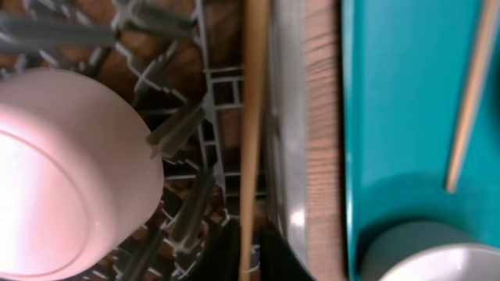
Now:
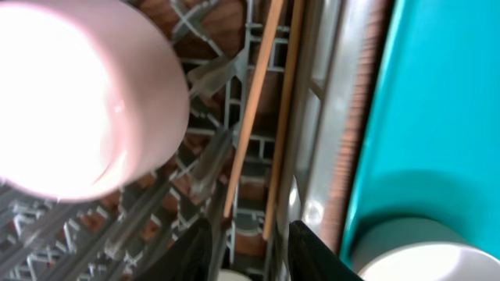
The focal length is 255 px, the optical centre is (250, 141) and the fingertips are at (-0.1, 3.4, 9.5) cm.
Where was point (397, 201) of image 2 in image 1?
[393, 208]
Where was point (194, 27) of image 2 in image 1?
[153, 82]
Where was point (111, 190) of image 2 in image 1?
[95, 263]
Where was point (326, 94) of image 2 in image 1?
[281, 131]
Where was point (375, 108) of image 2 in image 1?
[348, 123]
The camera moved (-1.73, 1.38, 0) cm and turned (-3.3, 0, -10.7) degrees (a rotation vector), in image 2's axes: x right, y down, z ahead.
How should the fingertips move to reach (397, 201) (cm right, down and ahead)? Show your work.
Match in image 1: (393, 208)
Lens distortion: small
With the camera's turn undone = (393, 208) rotated by (3.3, 0, 10.7) degrees = (377, 217)
Disparity in x = 377 - 397 = -20 px
Pixels from centre = 377 - 250 = 127 px
Depth = (focal length × move right - pixels from centre × move ahead) / disparity = (255 × (-1.73) - 127 × 0) / (-20) = (-441.15 - 0) / (-20) = -441.15 / (-20) = 22.1 cm
Right of the camera = (x - centre x) × depth / focal length = (397 - 250) × 22.1 / 255 = 12.7 cm
Down from the camera = (y - centre y) × depth / focal length = (201 - 141) × 22.1 / 255 = 5.2 cm
From the fingertips = (right, down, depth) - fingertips = (12.7, 5.2, 22.1) - (-0.1, 3.4, 9.5) = (12.8, 1.8, 12.6) cm
Between the fingers? no
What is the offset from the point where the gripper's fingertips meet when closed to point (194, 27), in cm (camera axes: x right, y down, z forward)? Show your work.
Match in image 1: (153, 82)
Lens distortion: small
With the camera's turn undone = (153, 82) rotated by (3.3, 0, 10.7) degrees = (166, 49)
Disparity in x = 166 - 194 = -28 px
Pixels from centre = 166 - 250 = -84 px
Depth = (focal length × move right - pixels from centre × move ahead) / disparity = (255 × (-1.73) - (-84) × 0) / (-28) = (-441.15 - 0) / (-28) = -441.15 / (-28) = 15.8 cm
Right of the camera = (x - centre x) × depth / focal length = (194 - 250) × 15.8 / 255 = -3.5 cm
Down from the camera = (y - centre y) × depth / focal length = (27 - 141) × 15.8 / 255 = -7.1 cm
From the fingertips = (right, down, depth) - fingertips = (-3.5, -7.1, 15.8) - (-0.1, 3.4, 9.5) = (-3.4, -10.5, 6.3) cm
Between the fingers? no
